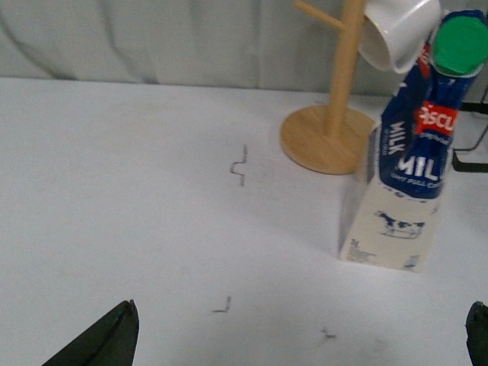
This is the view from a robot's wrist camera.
Q: Left or right in the image: which way should the green cap located at x=463, y=40 be moved to line up with the gripper?
A: left
Q: Which direction should the gripper move sideways to line up with the cup?
A: right
Q: Would the fingertips stop short of being level with the cup if the gripper moved 50 centimeters the way it points? Return a boolean.
A: false
Q: In the photo, which way is away from the green cap located at x=463, y=40 for the gripper, vertically speaking?
A: down
Q: Would getting the green cap located at x=463, y=40 to the cup involve moving it closer to the camera or farther from the camera?
A: farther
